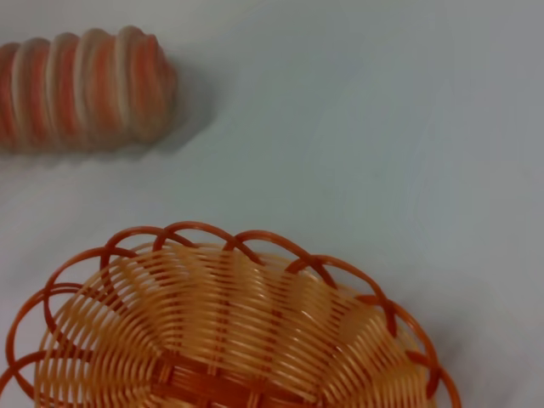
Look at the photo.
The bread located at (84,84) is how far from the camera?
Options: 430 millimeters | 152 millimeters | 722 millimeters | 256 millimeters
256 millimeters
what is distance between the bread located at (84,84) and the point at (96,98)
9 millimeters
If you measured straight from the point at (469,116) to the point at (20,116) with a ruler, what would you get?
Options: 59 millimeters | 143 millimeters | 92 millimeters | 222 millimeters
222 millimeters
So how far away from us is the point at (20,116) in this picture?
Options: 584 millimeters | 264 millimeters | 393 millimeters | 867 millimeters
264 millimeters
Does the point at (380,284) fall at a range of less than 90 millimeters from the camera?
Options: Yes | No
No
